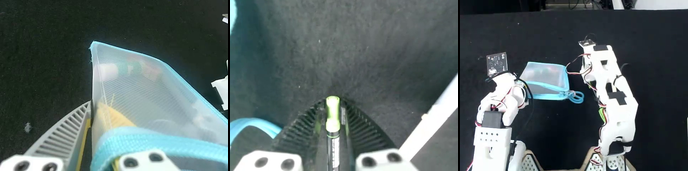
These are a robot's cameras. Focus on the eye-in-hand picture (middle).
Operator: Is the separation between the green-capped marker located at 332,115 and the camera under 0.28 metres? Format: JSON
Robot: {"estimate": true}
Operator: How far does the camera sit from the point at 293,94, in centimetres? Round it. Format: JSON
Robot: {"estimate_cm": 13}
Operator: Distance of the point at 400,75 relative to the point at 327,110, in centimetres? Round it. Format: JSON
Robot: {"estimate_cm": 6}
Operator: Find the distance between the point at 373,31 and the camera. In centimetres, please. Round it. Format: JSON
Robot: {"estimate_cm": 10}
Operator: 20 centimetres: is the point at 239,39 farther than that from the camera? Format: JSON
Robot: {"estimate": false}
